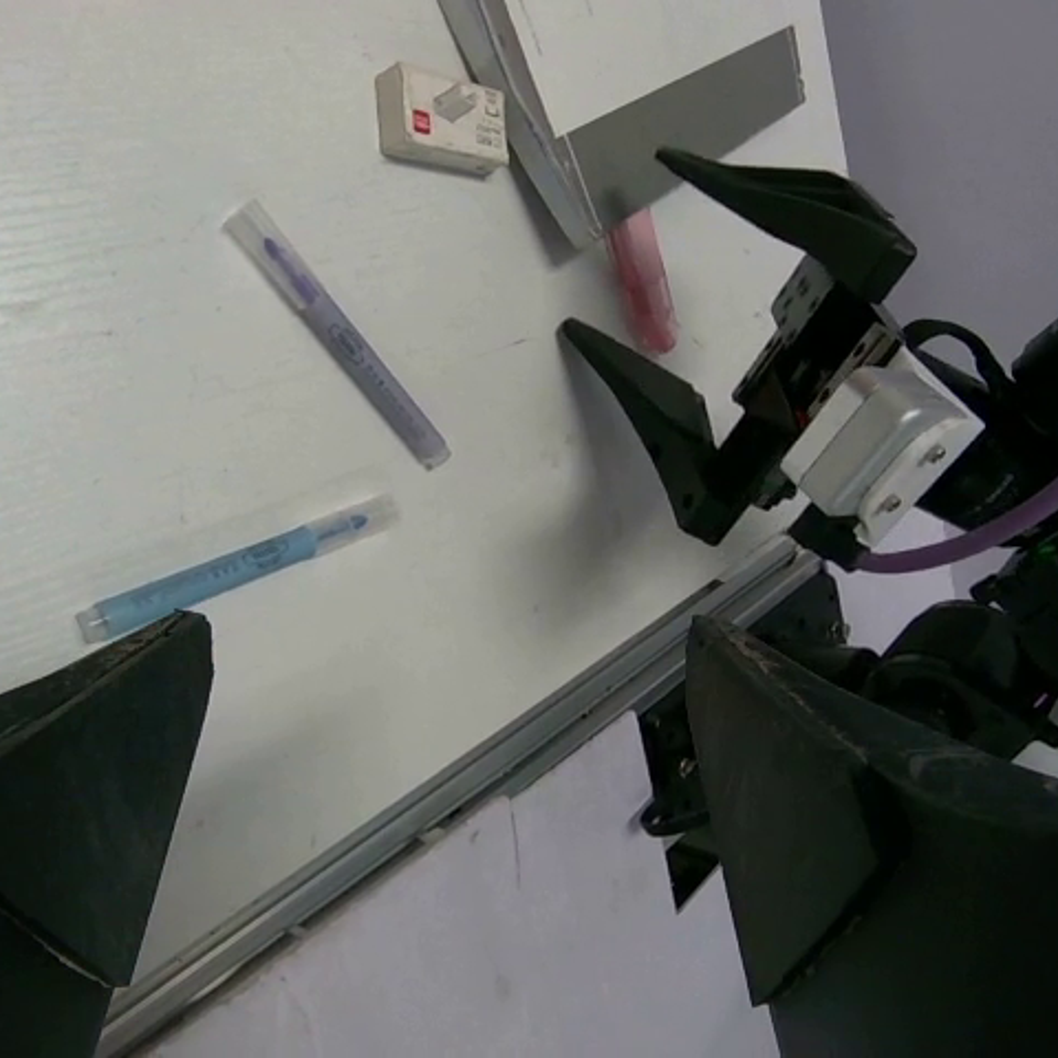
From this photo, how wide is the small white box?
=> 33mm
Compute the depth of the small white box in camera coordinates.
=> 338mm
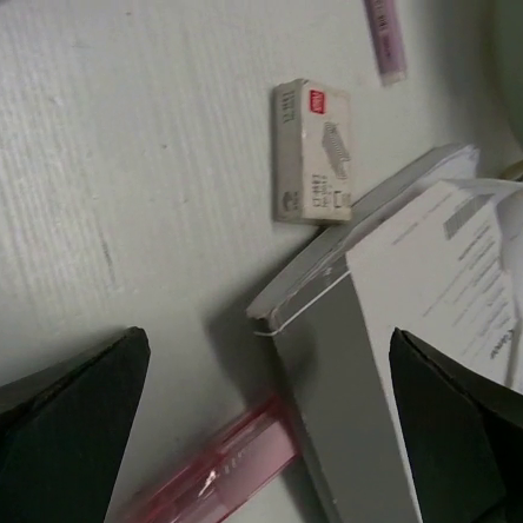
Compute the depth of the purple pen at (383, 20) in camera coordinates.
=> 221mm
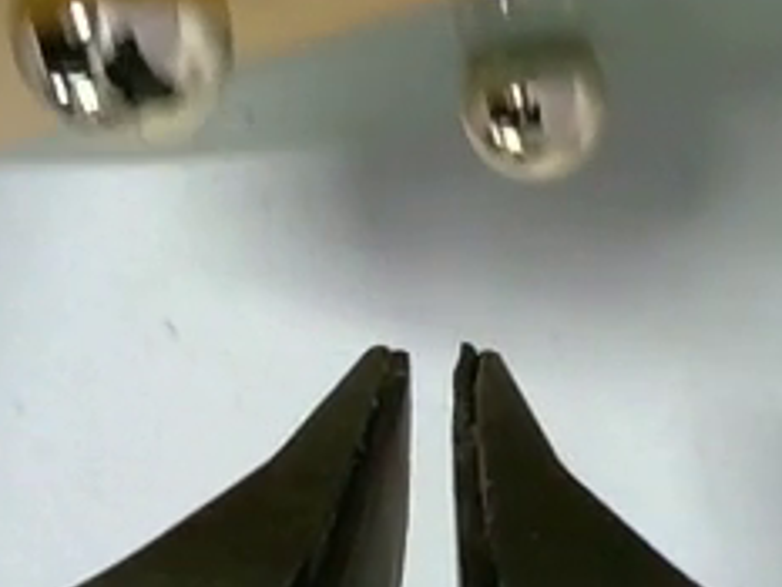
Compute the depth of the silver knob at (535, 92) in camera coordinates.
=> 196mm
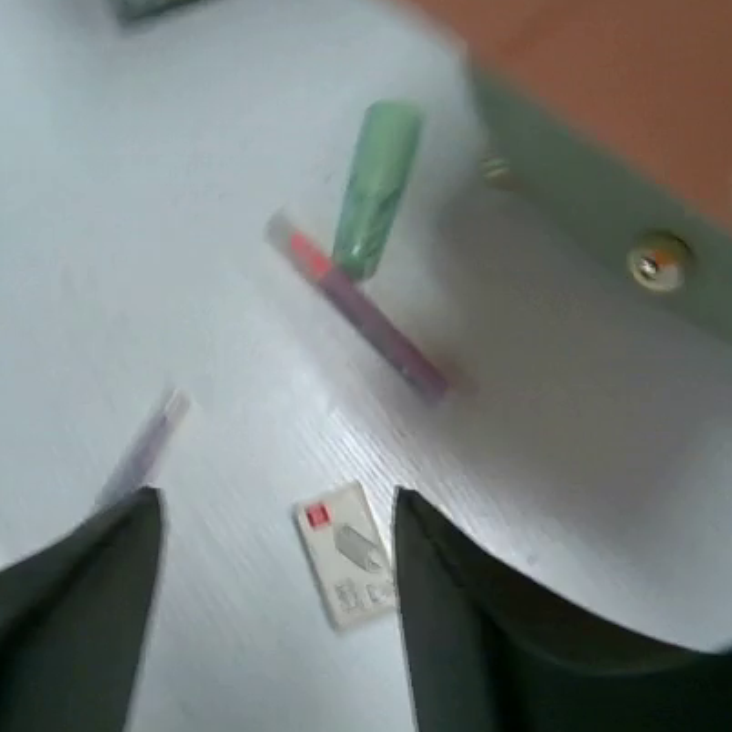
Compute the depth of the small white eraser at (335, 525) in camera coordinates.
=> 307mm
